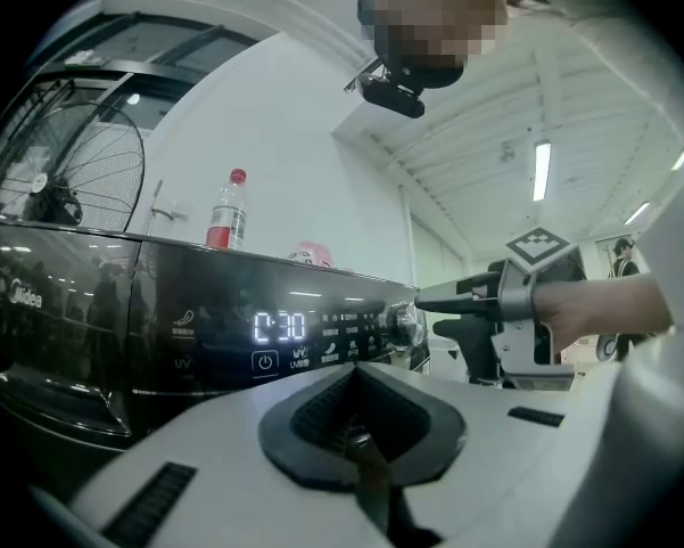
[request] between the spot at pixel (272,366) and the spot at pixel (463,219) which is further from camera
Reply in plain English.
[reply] Between the spot at pixel (272,366) and the spot at pixel (463,219), the object deeper in the scene is the spot at pixel (463,219).
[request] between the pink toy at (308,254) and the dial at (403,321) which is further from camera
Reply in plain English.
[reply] Between the pink toy at (308,254) and the dial at (403,321), the object deeper in the scene is the pink toy.
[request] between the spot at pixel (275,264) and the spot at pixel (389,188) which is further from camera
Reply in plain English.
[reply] Between the spot at pixel (275,264) and the spot at pixel (389,188), the object deeper in the scene is the spot at pixel (389,188).
